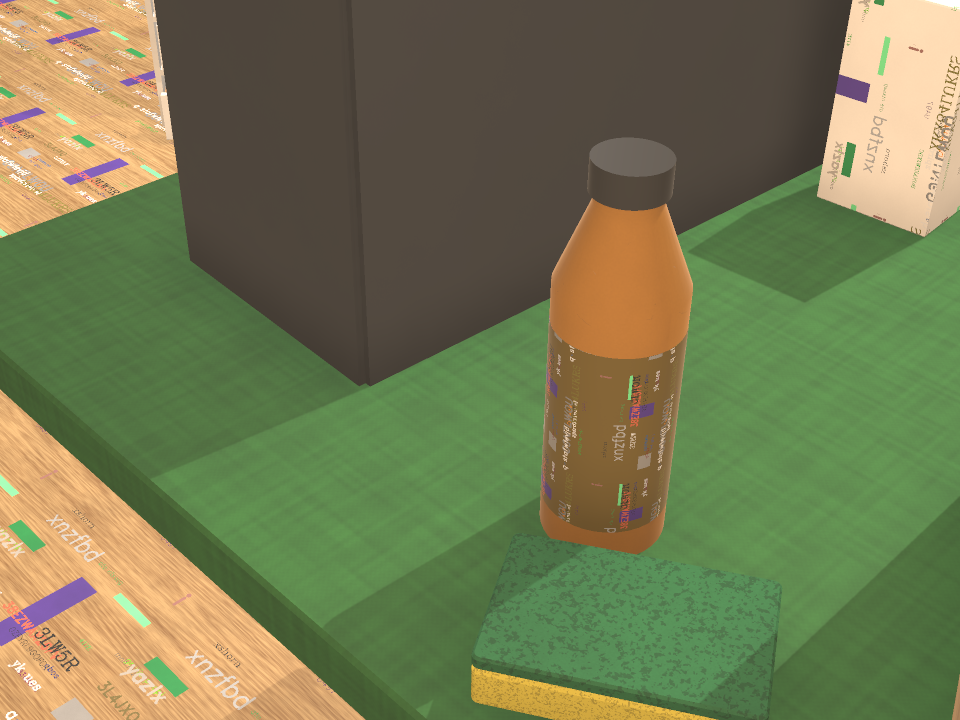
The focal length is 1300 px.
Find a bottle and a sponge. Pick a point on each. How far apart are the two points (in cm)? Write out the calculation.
Bottle: pixel (616, 355), depth ≈ 46.6 cm
Sponge: pixel (624, 637), depth ≈ 45.8 cm
Gap in the image plane ≈ 10.0 cm
Depth gap = 46.6 - 45.8 = 0.8 cm
Straight-line distance = √(gap in the image plane² + depth gap²) = √(10.0² + 0.8²) = 10.0 cm
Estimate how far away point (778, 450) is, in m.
0.582
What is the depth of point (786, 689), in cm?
47.1
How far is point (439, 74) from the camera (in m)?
0.558
